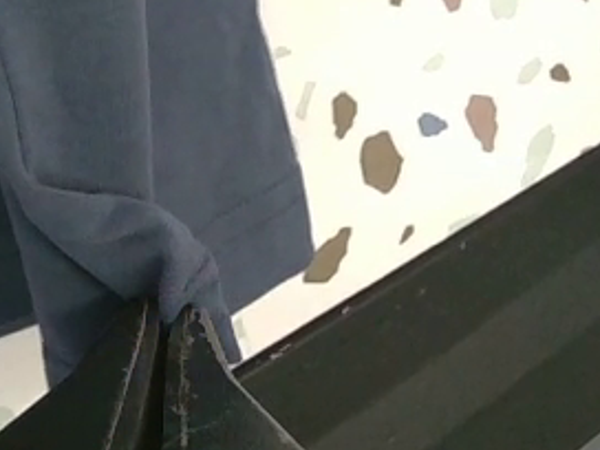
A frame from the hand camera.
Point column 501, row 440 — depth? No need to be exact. ~31 cm
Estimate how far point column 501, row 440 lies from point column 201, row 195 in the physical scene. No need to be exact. ~17 cm
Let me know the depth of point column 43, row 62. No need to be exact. ~15 cm
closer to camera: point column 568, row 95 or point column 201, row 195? point column 201, row 195
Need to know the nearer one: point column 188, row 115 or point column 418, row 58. point column 188, row 115
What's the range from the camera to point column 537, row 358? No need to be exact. ~31 cm
